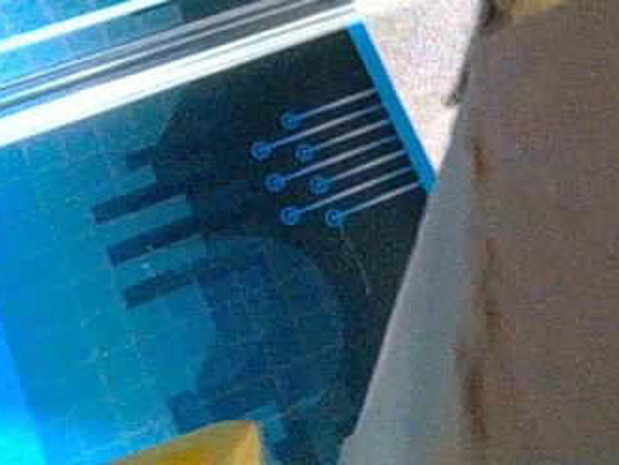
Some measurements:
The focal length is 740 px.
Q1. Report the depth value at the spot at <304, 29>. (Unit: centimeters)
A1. Its depth is about 74.9 centimeters.

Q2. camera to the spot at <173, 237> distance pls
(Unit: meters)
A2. Maybe 0.713 meters.

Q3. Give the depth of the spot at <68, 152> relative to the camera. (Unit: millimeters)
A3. Close to 728 millimeters.

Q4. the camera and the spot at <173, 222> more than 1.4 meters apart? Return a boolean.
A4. False

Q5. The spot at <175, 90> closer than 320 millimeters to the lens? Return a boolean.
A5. False

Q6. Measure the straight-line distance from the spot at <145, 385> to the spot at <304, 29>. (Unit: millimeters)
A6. 380 millimeters

